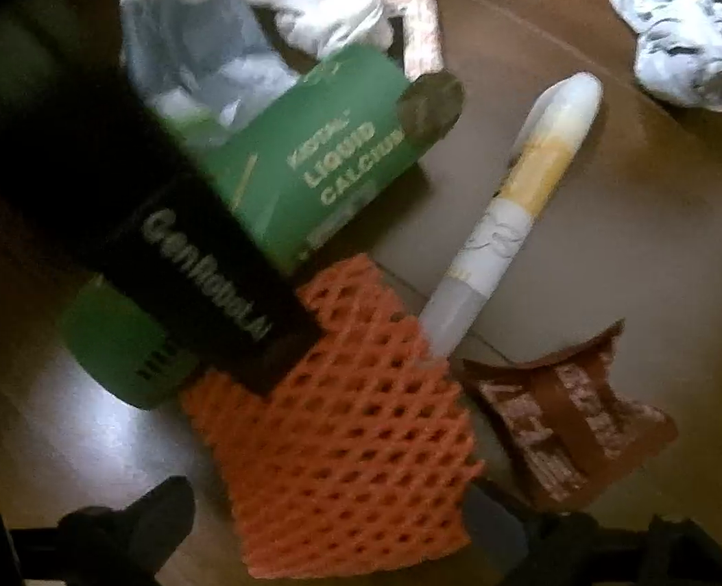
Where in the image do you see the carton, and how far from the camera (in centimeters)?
[313,173], 15.6 centimeters

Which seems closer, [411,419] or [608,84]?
[411,419]

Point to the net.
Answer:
(347, 440)

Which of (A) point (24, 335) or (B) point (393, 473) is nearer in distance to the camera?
(B) point (393, 473)

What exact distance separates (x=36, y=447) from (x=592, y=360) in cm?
23.6

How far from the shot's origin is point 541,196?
190 millimetres

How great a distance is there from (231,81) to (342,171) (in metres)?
0.077

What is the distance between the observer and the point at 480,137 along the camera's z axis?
8.02 inches

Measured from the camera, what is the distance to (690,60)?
0.180m

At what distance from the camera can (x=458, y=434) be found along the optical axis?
151 millimetres

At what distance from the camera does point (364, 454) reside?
150 mm

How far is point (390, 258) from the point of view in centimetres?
19.6

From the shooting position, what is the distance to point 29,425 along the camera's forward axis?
19.2 cm

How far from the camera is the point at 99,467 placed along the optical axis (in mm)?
186

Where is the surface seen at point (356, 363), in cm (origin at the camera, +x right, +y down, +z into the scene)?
(-0.1, 2.1, 15.3)

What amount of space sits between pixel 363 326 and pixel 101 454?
0.416 ft

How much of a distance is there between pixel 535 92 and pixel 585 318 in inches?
4.04

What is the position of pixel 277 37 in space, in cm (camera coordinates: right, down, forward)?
(-3.5, -11.8, 20.9)

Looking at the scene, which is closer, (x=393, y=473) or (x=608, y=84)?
(x=393, y=473)
